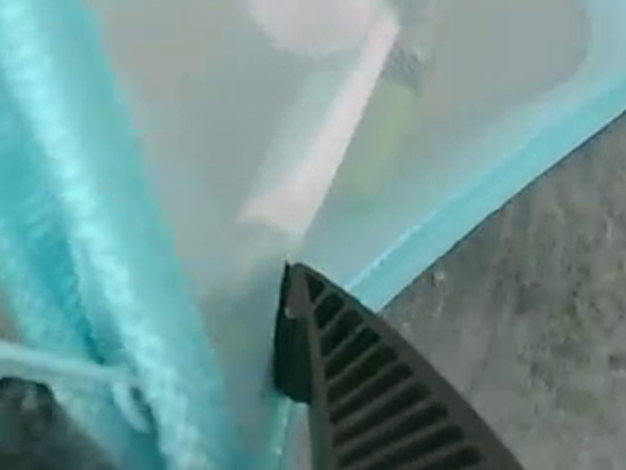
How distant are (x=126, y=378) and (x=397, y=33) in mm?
132

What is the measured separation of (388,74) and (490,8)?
35 millimetres

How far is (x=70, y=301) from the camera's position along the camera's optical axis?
9.8 cm

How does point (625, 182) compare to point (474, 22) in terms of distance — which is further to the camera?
point (625, 182)

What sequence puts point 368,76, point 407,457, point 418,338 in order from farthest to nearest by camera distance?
point 418,338 → point 368,76 → point 407,457

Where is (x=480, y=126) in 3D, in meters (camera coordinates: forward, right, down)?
(0.218, 0.042, -0.027)

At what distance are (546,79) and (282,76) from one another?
0.074 meters

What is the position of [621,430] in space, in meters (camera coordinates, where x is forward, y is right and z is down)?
(0.249, 0.085, 0.054)

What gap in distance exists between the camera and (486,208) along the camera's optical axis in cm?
22.9

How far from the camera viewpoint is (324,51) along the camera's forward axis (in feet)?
0.654

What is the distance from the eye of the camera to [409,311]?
0.772ft

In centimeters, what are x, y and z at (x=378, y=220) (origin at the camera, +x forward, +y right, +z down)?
(20.5, 1.5, -0.3)

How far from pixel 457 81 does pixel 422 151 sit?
0.067ft

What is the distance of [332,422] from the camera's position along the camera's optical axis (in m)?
0.102

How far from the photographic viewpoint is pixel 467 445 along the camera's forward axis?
96 millimetres

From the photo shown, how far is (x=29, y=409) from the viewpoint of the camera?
0.320ft

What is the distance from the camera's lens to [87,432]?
9.9 cm

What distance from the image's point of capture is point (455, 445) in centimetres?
9.6

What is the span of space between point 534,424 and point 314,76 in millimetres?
117

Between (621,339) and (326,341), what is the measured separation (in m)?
0.156

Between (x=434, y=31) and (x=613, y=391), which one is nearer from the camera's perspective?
(x=434, y=31)

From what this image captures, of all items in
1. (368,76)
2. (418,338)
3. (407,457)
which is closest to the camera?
(407,457)

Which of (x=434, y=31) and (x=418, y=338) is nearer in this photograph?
(x=434, y=31)
